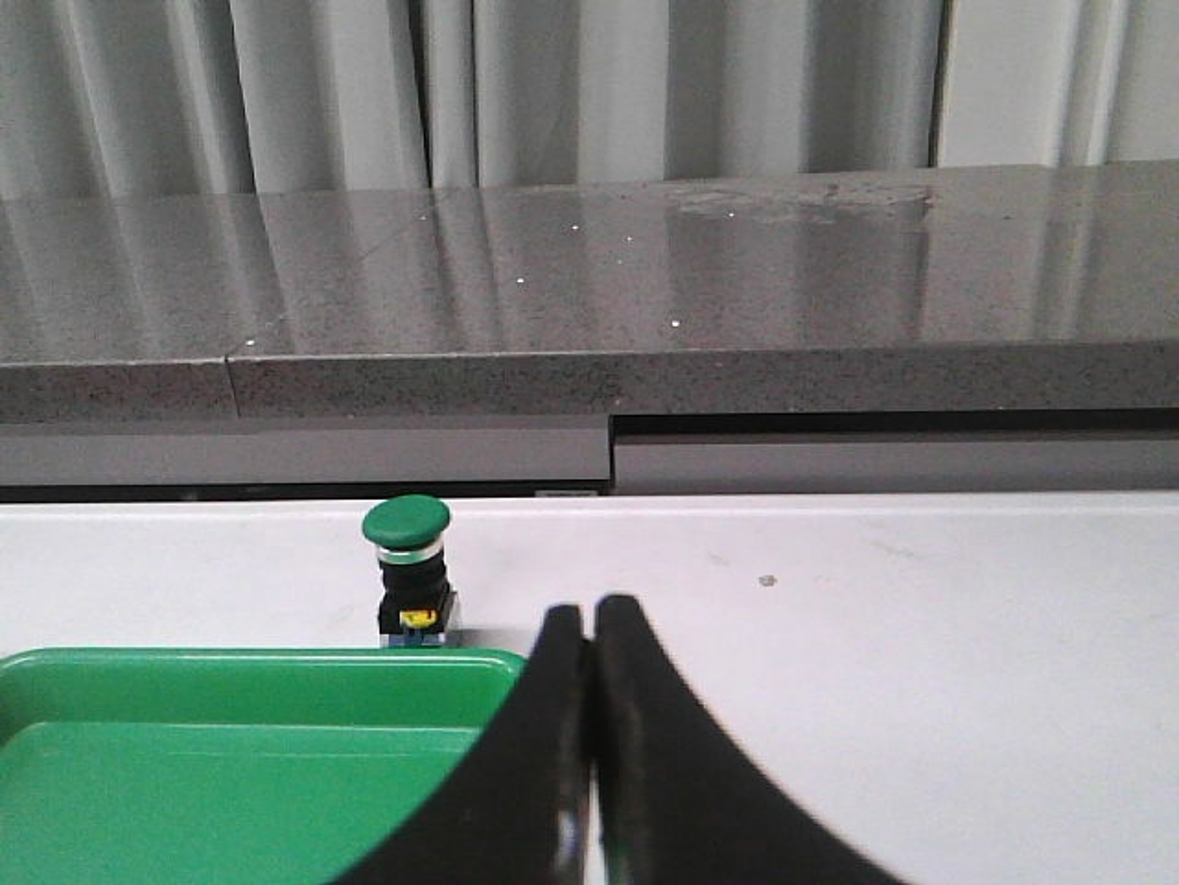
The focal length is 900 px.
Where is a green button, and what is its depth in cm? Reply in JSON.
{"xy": [411, 520], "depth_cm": 39.5}
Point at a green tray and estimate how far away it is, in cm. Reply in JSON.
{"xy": [157, 764], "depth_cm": 37.3}
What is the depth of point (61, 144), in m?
1.09
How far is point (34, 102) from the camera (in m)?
1.06
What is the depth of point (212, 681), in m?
0.39
